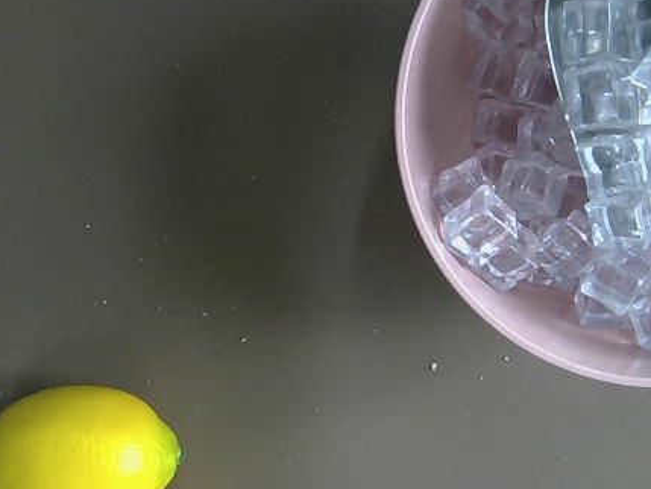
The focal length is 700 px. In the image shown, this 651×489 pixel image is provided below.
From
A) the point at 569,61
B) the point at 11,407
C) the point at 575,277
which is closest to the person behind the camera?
the point at 569,61

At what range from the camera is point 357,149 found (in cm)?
35.2

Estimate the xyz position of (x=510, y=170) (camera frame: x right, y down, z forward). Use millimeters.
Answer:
(80, -32, 299)

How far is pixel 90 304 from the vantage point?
0.37m

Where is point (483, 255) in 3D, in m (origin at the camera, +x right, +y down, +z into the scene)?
(0.066, 0.005, 0.289)

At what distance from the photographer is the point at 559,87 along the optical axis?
0.26 meters

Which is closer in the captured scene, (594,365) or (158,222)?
(594,365)

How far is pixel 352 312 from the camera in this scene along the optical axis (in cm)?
36.0

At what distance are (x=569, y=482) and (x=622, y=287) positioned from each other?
0.450ft

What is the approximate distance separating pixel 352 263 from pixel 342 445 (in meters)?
0.10

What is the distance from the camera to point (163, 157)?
14.15 inches

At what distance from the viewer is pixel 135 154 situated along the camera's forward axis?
36.0 cm

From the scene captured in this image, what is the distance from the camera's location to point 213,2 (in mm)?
350

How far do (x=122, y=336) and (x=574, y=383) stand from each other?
0.23 m

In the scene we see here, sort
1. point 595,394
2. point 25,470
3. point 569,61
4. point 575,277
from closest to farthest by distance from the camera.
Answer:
1. point 569,61
2. point 575,277
3. point 25,470
4. point 595,394

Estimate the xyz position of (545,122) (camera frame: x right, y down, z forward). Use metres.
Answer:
(0.094, -0.053, 0.296)

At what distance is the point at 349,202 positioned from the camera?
0.35 meters

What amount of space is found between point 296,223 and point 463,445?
0.14m

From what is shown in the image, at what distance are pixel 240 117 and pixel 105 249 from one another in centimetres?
9.7

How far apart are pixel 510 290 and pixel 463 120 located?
0.09 m

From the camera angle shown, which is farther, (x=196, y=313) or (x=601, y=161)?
(x=196, y=313)

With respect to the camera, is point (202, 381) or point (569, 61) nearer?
point (569, 61)

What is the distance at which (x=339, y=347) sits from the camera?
0.36 m
